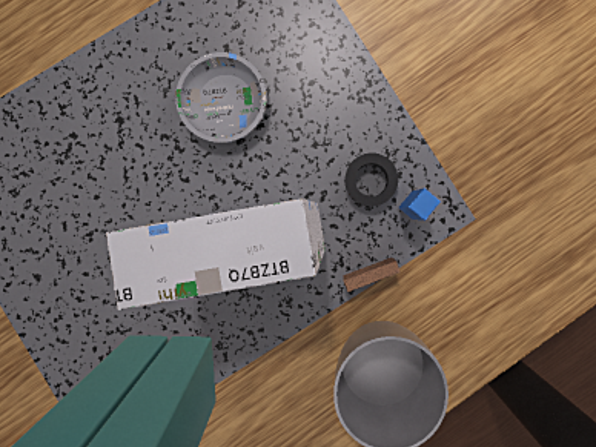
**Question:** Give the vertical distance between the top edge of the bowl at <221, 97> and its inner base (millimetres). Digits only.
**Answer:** 18

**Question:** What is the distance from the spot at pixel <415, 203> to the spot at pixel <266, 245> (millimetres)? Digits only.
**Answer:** 156

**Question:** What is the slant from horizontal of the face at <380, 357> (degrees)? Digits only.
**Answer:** 0

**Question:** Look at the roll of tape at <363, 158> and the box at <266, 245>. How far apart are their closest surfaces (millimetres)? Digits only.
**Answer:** 32

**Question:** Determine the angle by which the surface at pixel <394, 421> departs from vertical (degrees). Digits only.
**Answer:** 5

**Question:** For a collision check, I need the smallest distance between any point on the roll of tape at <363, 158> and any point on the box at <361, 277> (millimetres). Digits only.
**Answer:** 54

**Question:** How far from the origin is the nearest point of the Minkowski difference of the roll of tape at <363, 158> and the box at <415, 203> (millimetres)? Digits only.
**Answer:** 13

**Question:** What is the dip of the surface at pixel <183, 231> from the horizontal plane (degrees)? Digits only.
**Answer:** 0

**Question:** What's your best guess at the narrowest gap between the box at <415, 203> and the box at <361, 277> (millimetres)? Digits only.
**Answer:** 43

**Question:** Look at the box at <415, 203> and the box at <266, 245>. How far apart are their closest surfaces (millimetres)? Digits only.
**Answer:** 79

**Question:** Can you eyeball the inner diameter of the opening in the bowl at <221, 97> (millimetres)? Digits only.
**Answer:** 78

